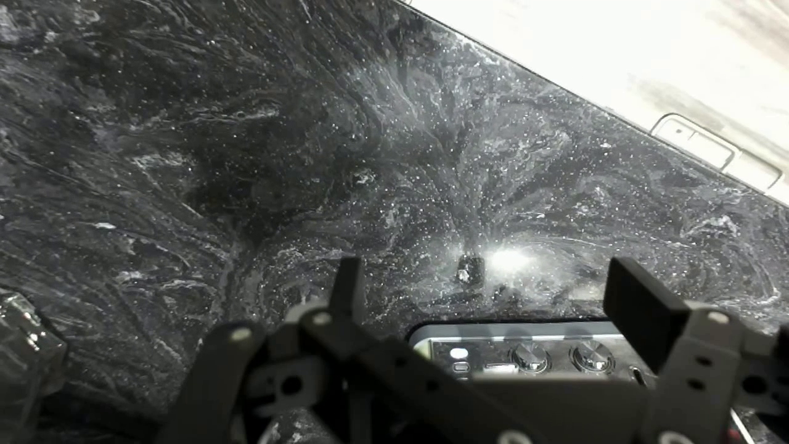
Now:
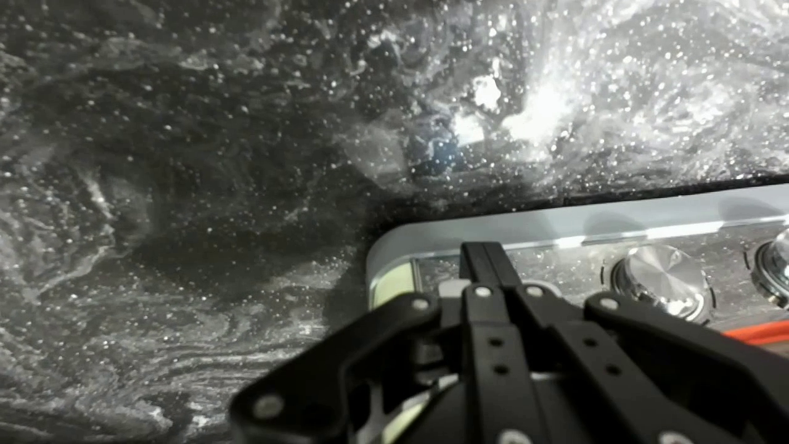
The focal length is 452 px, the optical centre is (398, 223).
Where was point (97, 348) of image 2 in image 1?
hidden
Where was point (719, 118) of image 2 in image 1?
[561, 291]
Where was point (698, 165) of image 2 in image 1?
[558, 310]
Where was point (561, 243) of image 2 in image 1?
[495, 339]
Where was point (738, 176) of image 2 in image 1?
[579, 316]
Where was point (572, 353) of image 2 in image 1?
on the gripper
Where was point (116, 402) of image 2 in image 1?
hidden
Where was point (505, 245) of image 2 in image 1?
[470, 337]
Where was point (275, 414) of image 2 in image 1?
on the gripper
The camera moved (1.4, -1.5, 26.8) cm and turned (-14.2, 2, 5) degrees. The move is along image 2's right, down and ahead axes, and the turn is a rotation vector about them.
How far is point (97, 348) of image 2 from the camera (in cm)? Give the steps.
Same point in image 1: hidden, so can't triangulate
Estimated depth: about 25.0 cm
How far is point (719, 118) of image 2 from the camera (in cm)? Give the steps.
Same point in image 1: (561, 291)
Lens distortion: small
Without the rotation = (561, 291) rotated by (14.2, -2, -5) degrees = (543, 165)
Disparity in x = 543 - 719 = -176 px
Pixels from centre = 543 - 398 = 145 px
Depth = (focal length * move right - pixels from centre * move ahead) / disparity = (452 * 1.4 - 145 * 26.8) / (-176) = (632.8 - 3886) / (-176) = -3253.2 / (-176) = 18.5 cm
